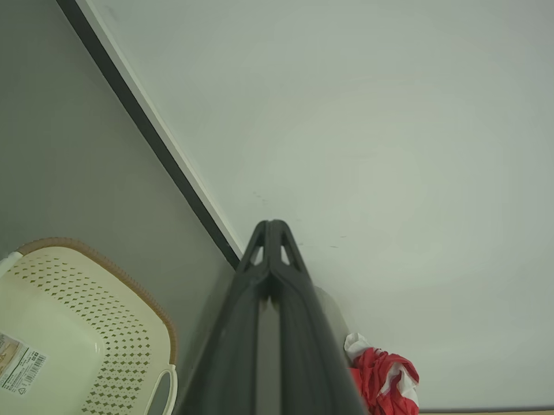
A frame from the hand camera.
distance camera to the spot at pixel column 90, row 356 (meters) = 0.45
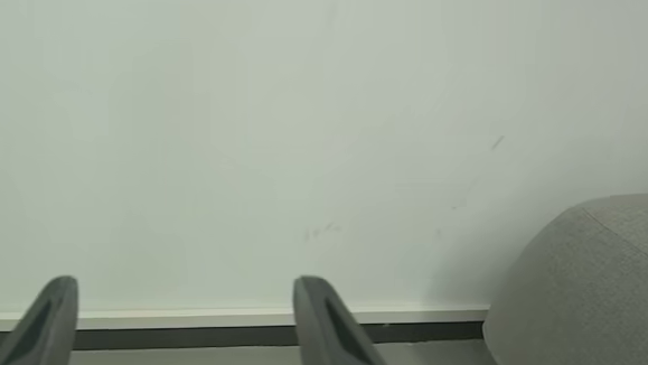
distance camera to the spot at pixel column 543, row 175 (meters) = 0.86
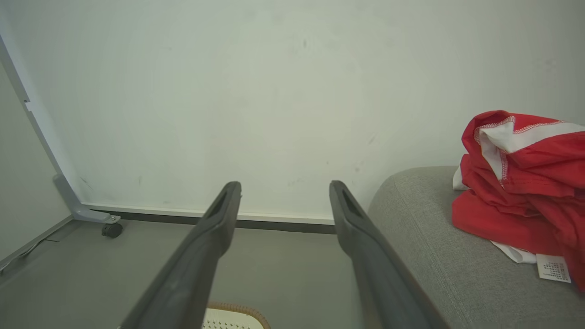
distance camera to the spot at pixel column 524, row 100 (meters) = 0.50
